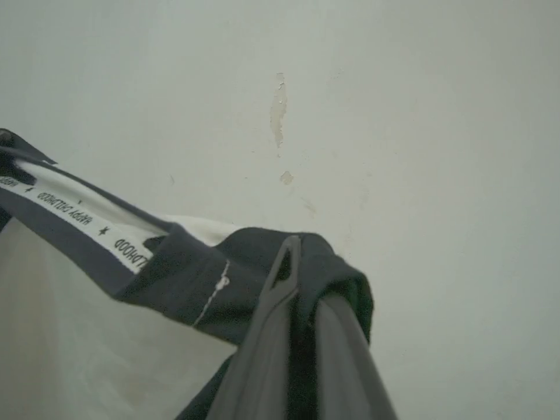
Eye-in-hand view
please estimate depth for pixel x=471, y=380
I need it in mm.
around 272 mm
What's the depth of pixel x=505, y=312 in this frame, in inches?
around 10.5 in
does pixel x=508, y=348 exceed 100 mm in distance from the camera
yes
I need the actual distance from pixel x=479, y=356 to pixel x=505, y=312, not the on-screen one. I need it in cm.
around 5.2 cm
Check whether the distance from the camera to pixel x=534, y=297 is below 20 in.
yes
